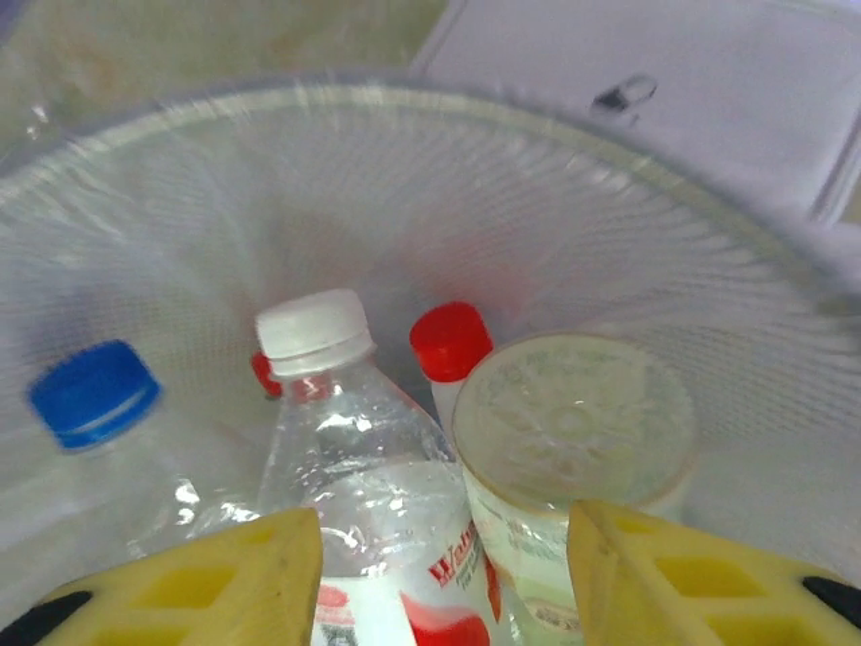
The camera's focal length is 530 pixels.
Hey, are your fingertips off to the right of the white-capped bottle at pixel (x=343, y=458)?
Options: No | Yes
Yes
To get the white-capped bottle at pixel (x=343, y=458) to the bin at pixel (x=405, y=115), which way does it have to go in the frame: down or up?
Options: up | down
up
